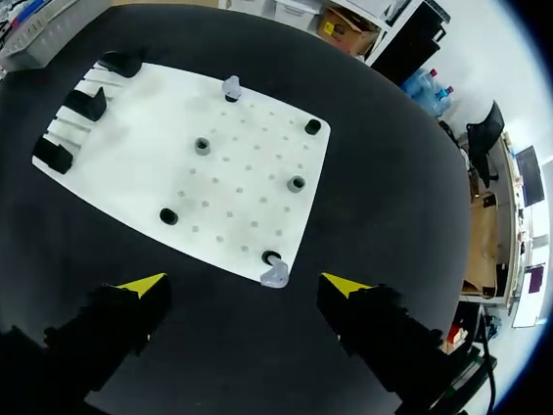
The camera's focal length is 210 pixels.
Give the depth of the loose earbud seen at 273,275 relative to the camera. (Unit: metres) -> 0.121 metres.
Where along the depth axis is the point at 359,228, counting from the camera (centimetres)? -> 18.7 centimetres.
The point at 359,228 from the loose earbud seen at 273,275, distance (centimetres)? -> 10.7 centimetres.
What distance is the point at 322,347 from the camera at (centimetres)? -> 15.8 centimetres.
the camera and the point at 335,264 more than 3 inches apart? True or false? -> True.
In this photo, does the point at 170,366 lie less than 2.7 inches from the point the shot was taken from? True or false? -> False.
